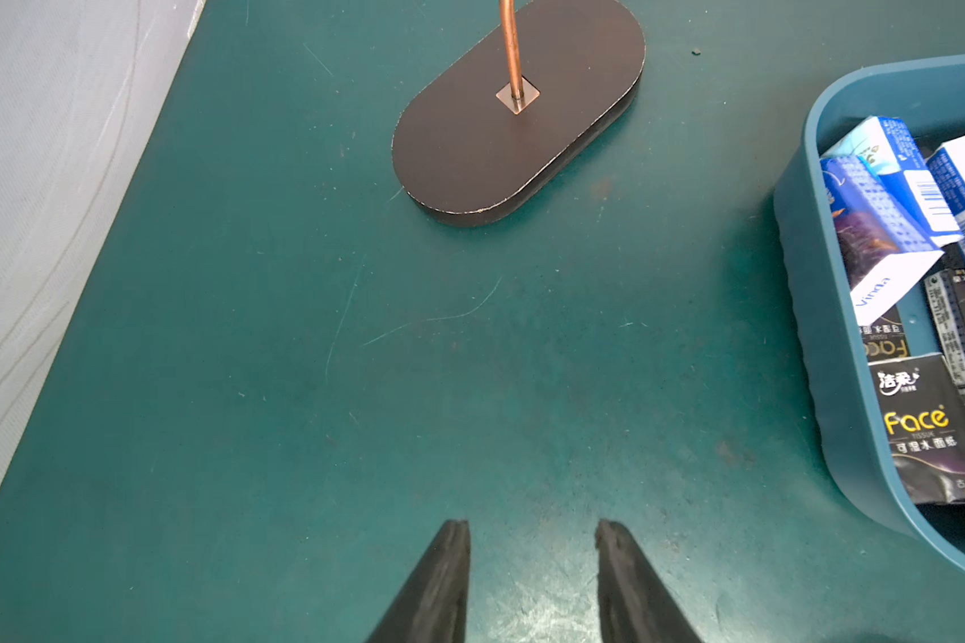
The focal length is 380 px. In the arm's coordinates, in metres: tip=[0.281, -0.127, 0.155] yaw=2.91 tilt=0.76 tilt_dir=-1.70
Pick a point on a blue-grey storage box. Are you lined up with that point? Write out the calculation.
Blue-grey storage box: at (949, 95)
Going straight down, the gripper lands at: (558, 490)
Gap right in the image ≈ 0.232 m
Gap up in the image ≈ 0.203 m
Image right, in the arm's axes = (cos(yaw), sin(yaw)) = (cos(2.91), sin(2.91)) = (-0.973, 0.230)
Image up, in the arm's axes = (-sin(yaw), cos(yaw)) = (-0.230, -0.973)
Move = gap right × image right + gap up × image up = 0.232 × (-0.973, 0.230) + 0.203 × (-0.230, -0.973) = (-0.272, -0.144) m
Target = tip + move = (0.281, -0.127) + (-0.272, -0.144) = (0.009, -0.271) m
Distance to move = √((-0.272)² + (-0.144)²) = 0.308 m
Lined up (within 0.02 m)? 0.308 ≥ 0.02, so no
